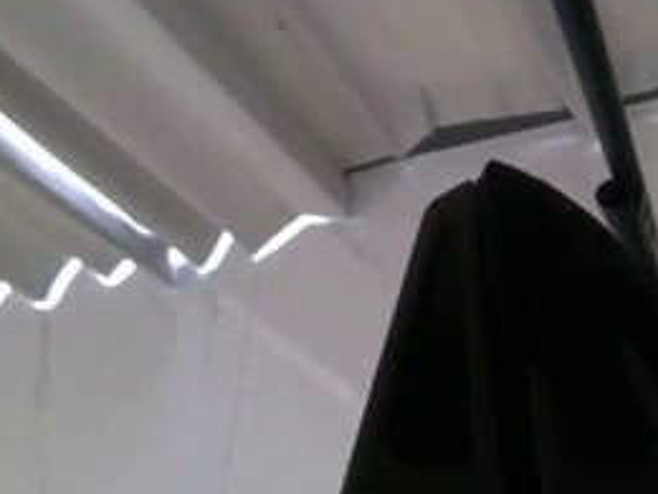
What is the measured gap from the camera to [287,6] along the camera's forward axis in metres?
1.397

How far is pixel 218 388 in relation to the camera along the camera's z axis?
1597mm

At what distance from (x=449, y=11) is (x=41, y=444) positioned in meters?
1.181

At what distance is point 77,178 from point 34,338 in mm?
493

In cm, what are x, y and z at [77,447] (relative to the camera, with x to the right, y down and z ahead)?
(-49.2, 39.6, 169.2)

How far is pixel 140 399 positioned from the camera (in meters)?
1.675

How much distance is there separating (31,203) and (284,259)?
513 millimetres

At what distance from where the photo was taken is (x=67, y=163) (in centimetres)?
149.5

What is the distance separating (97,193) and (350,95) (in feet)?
1.719

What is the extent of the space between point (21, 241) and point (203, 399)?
578 mm

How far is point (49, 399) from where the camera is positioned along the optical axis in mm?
1796

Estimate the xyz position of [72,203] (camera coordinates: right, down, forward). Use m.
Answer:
(-0.485, -0.084, 1.625)

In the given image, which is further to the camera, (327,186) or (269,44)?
(327,186)

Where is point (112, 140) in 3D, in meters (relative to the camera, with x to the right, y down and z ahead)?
(-0.377, -0.189, 1.493)

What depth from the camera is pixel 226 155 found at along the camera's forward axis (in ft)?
5.049

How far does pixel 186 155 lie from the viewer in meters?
1.525

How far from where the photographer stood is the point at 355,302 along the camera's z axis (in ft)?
5.073

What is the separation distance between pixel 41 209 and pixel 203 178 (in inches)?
14.34

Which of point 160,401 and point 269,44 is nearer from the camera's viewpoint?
point 269,44

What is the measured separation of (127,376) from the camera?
172.3cm
